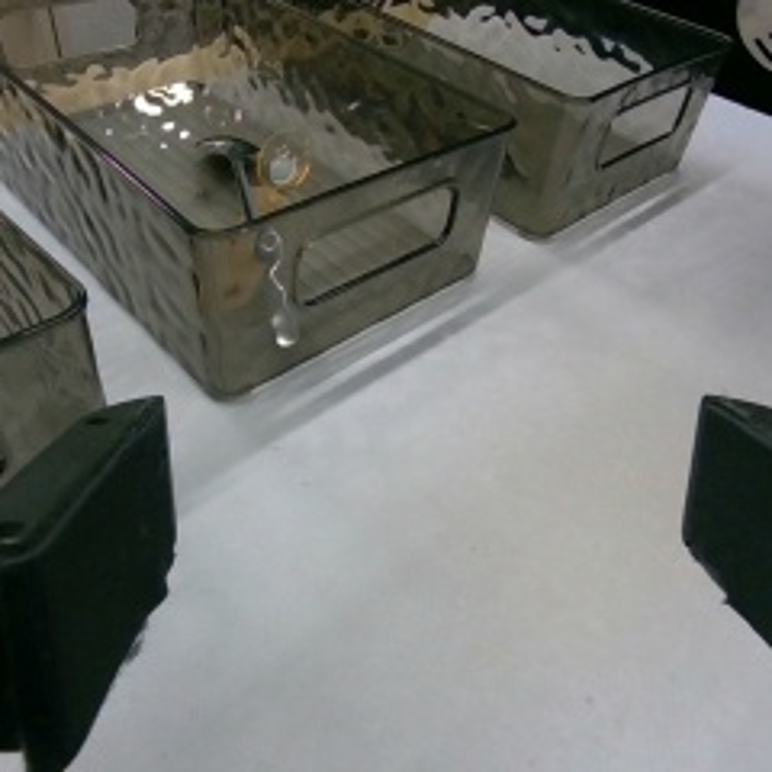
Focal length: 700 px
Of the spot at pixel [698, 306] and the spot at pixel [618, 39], the spot at pixel [698, 306] is lower.
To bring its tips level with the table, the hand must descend 4 inches.
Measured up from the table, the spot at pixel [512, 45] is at 1 inch.
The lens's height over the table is 8 inches.
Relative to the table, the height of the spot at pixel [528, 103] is 3 inches.
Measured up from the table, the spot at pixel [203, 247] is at 3 inches.
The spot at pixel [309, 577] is 0 inches above the table.
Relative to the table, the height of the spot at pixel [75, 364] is 2 inches.
